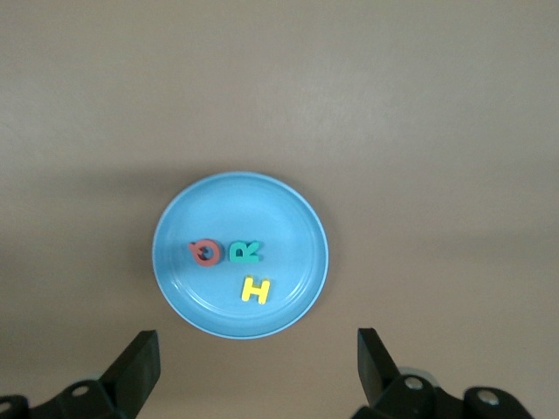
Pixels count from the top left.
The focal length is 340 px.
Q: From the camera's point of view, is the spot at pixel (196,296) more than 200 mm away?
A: yes
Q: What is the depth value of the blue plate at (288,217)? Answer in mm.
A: 387 mm or so.
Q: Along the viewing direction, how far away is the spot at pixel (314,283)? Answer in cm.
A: About 39.5 cm.
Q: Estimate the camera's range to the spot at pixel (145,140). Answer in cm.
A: It's 37.6 cm away.
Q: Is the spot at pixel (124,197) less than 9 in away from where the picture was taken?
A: no
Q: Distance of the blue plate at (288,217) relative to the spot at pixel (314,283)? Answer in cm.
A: 8.3 cm or so.
